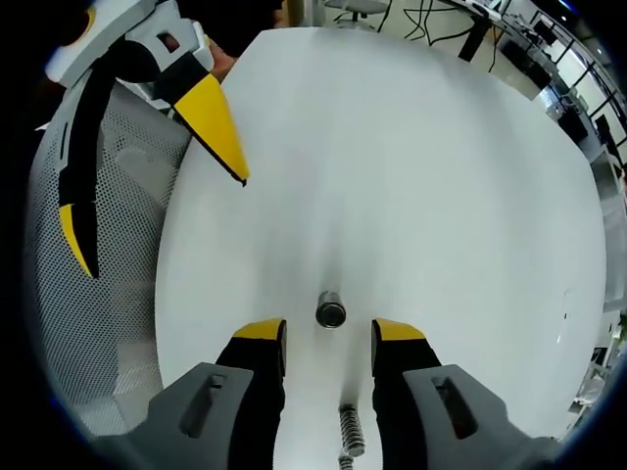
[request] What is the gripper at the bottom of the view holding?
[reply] It isn't holding anything.
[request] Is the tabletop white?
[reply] Yes, it is.
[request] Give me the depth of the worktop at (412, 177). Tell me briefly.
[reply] Roughly 0.173 m.
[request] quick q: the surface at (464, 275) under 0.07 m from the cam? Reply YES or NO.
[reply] NO
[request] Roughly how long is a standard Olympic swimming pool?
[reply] 50 metres
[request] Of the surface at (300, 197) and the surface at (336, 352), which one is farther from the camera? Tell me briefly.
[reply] Looks like the surface at (300, 197).
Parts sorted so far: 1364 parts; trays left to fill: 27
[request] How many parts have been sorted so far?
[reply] So far, 1364 parts have been sorted.
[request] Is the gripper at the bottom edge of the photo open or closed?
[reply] It's open.
